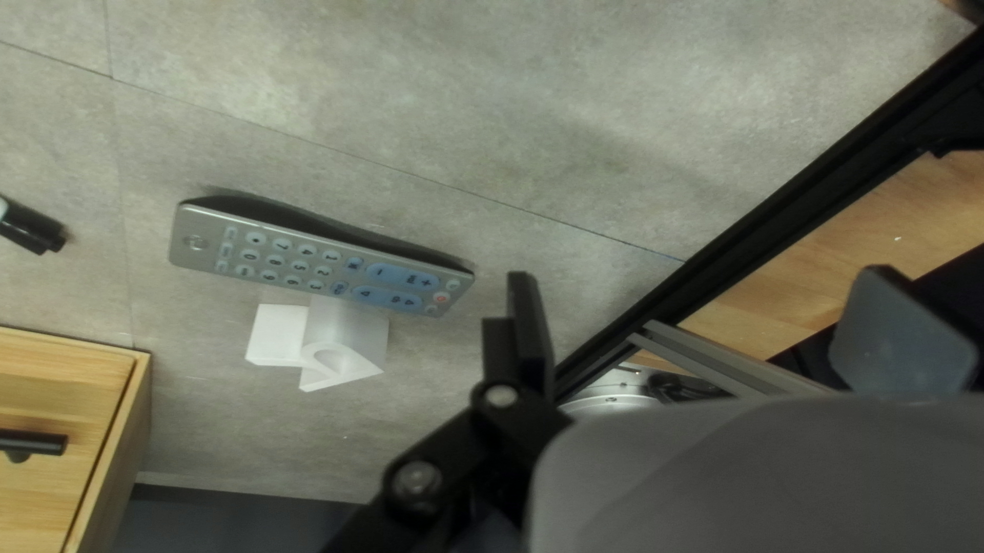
If the robot picked up the drawer at (73, 392), it would carry it to the remote by moving it to the right in the frame.
Along the image's vertical axis, the remote is displaced from the drawer at (73, 392) in this direction: up.
